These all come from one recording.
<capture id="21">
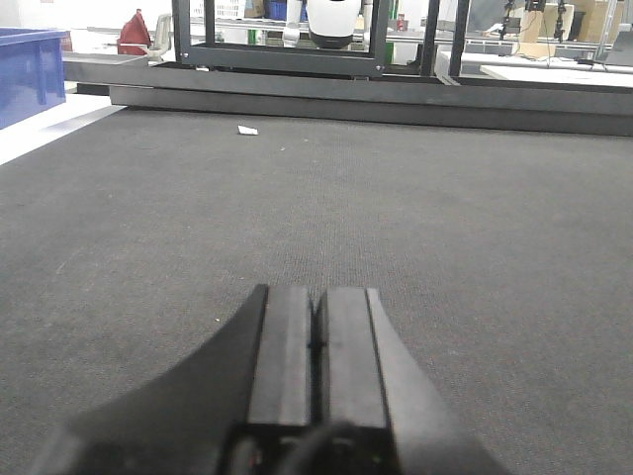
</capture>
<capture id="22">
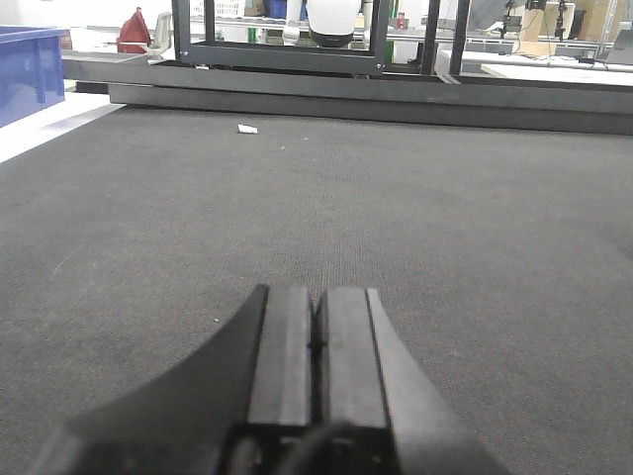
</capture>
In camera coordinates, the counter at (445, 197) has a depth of 60.0 cm.
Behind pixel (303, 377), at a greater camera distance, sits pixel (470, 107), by 86.5 cm.
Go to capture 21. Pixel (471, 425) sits 28.4 cm from the camera.
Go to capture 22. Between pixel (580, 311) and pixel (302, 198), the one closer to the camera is pixel (580, 311).
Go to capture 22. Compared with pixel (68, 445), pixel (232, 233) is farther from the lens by 41.7 cm.
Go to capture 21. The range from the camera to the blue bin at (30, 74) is 88.8 cm.
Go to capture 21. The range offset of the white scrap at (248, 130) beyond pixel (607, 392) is 54.3 cm.
